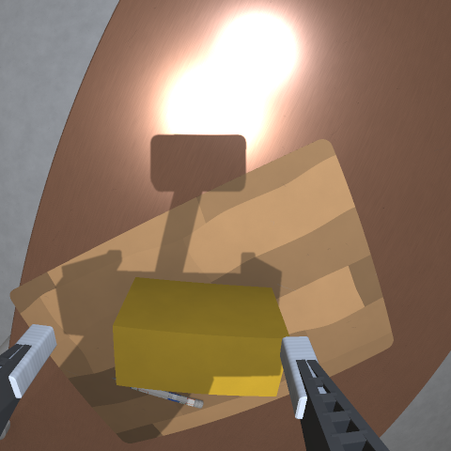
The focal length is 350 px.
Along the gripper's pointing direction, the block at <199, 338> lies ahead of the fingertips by 110 millimetres.
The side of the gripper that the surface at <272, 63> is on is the right.
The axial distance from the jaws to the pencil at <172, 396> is 191 millimetres.
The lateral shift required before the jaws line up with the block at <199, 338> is 7 millimetres to the right.
